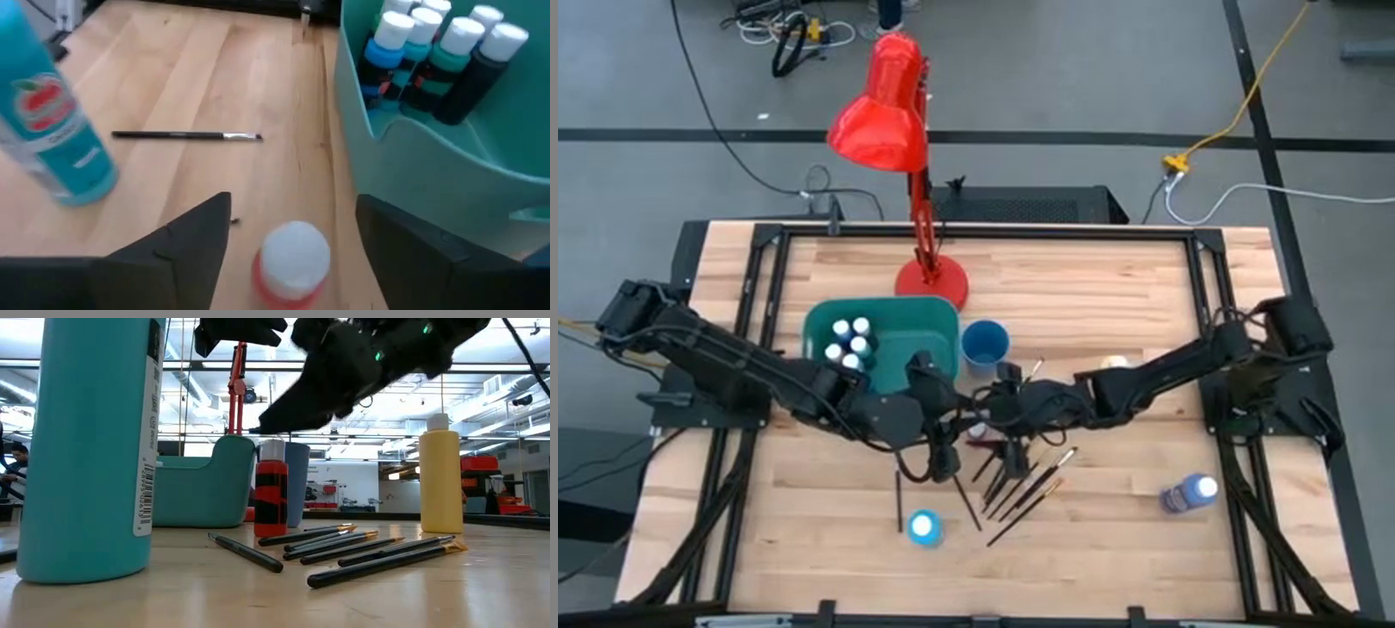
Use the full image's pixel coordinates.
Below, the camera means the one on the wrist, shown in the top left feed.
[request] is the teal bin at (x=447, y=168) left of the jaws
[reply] Nope.
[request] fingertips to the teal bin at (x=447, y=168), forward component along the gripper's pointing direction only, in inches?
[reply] Approximately 0.9 in.
